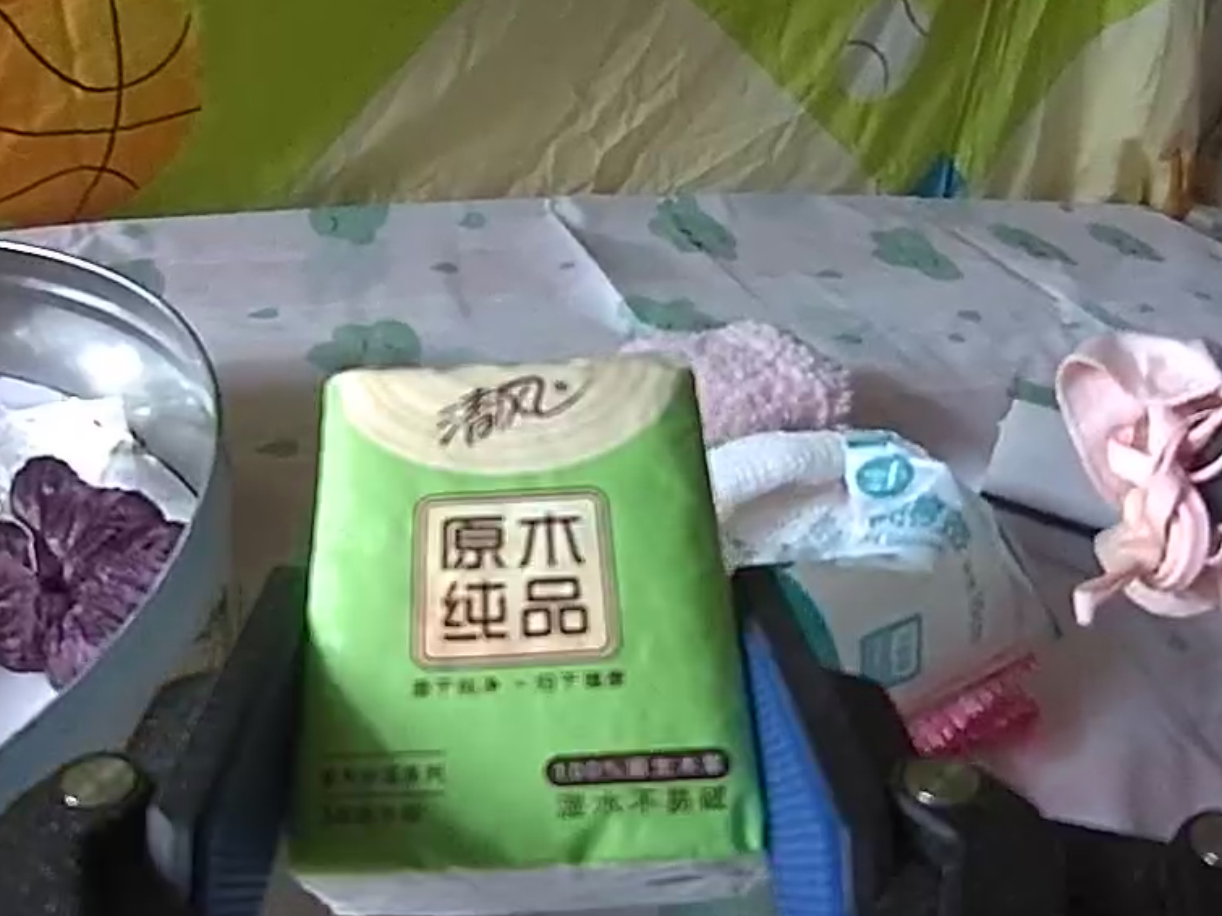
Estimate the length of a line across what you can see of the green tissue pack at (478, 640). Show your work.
Actual span ≈ 4.6 cm
Endpoints: (310, 648), (734, 629)
Span in pixels = sqrt((734 - 310)^2 + (648 - 629)^2) = 424 px
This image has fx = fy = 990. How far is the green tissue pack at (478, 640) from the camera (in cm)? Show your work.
Depth = focal length * actual span / span in pixels = 990 * 4.6 / 424 = 10.7 cm
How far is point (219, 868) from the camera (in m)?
0.073
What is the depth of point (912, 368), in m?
0.384
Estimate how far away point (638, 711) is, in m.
0.096
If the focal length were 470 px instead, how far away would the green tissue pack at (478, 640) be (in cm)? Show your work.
Depth = focal length * actual span / span in pixels = 470 * 4.6 / 424 = 5.1 cm
